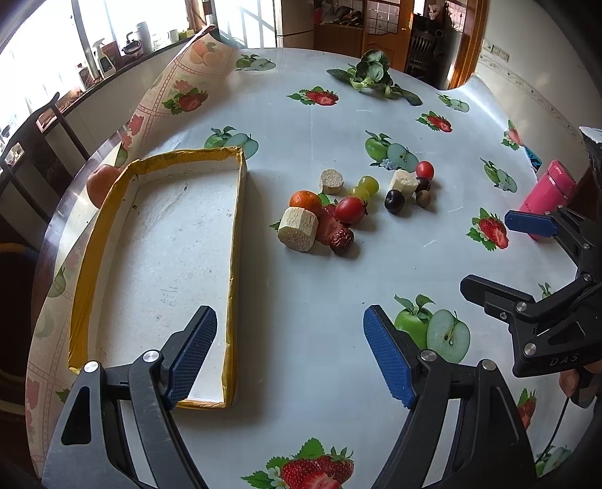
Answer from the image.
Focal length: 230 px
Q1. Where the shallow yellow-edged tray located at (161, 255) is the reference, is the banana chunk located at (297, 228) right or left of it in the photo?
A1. Right

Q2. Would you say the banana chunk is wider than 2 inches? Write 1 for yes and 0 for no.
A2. 0

